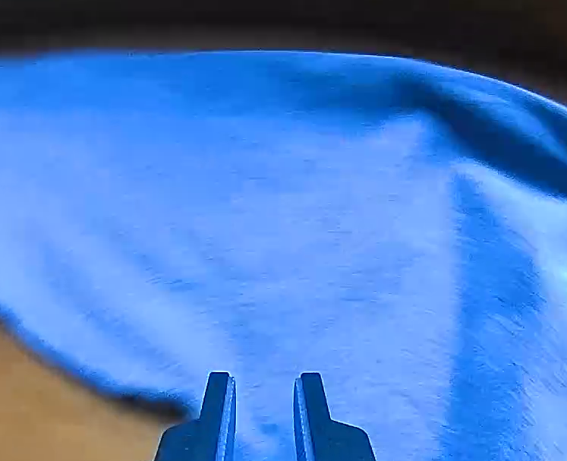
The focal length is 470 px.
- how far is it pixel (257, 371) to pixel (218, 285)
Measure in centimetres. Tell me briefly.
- A straight line from pixel (257, 371) to pixel (218, 285) would be 4.0 centimetres long.
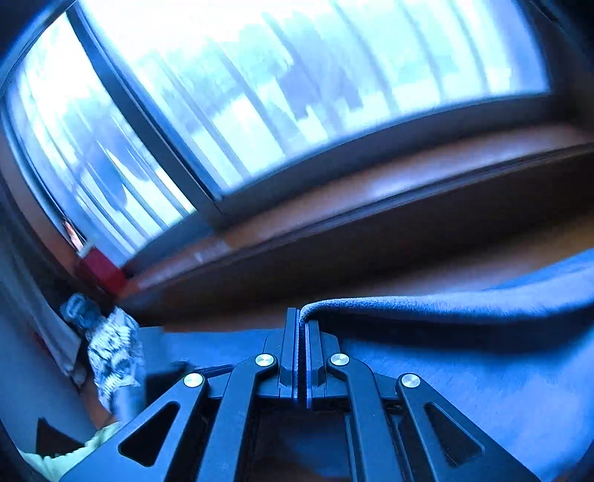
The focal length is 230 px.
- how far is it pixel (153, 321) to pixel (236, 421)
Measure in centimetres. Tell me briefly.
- A straight line from pixel (153, 321) to pixel (236, 421) would be 60.9 centimetres long.
